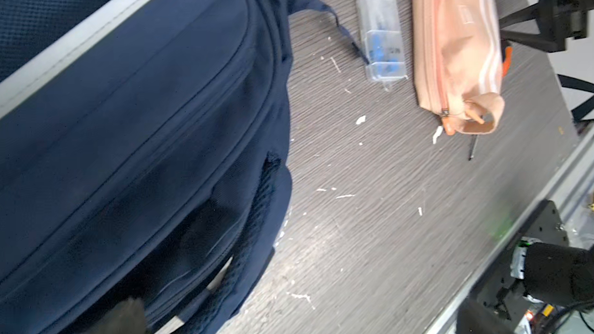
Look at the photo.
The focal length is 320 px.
Would lifting the bag @ x=46, y=112 straight up in the picture leave it on the right side of the image? Answer in JSON. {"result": "no"}
Seen from the camera, would moving leftward make the gripper's sideways miss of the peach-pink pouch worse? Answer in JSON. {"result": "yes"}
